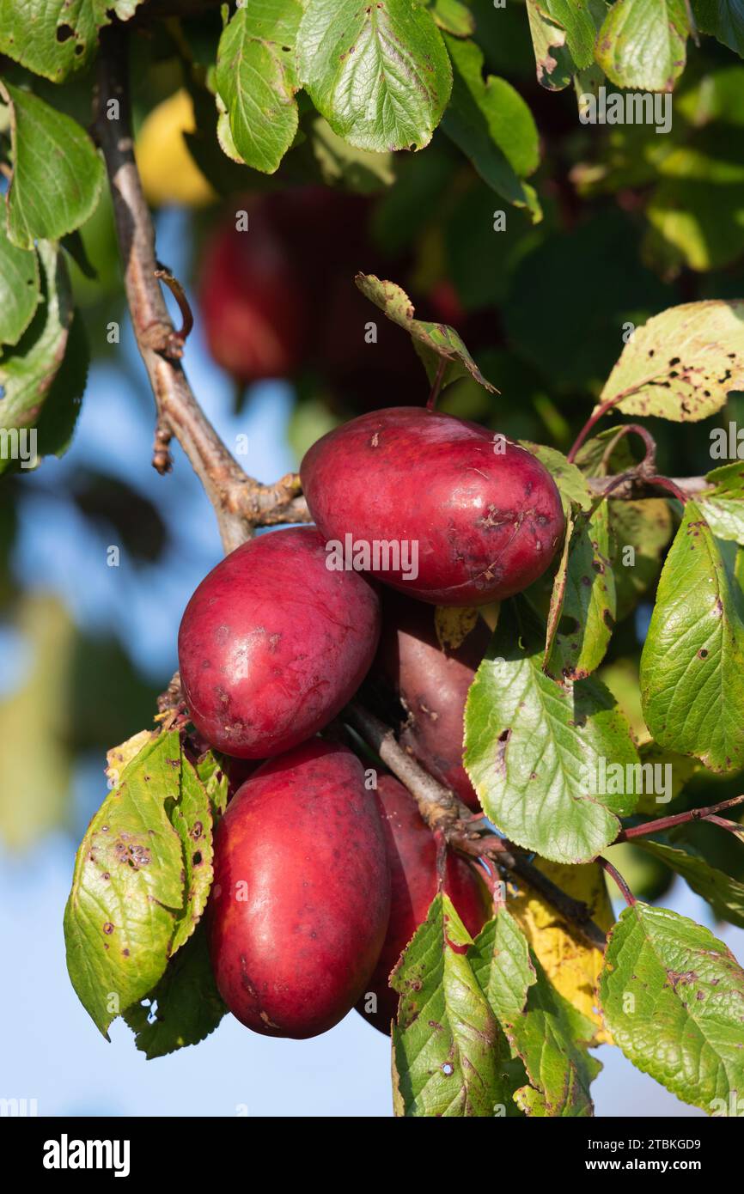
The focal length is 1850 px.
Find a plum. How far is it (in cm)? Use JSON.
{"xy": [297, 892], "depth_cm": 32.9}
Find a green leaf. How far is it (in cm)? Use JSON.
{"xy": [129, 886], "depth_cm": 33.0}
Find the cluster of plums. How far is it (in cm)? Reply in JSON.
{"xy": [297, 679], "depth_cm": 33.0}
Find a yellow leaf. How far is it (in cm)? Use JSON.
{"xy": [564, 942], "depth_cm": 36.4}
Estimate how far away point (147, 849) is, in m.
0.332
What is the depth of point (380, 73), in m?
0.324
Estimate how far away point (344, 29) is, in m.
0.327
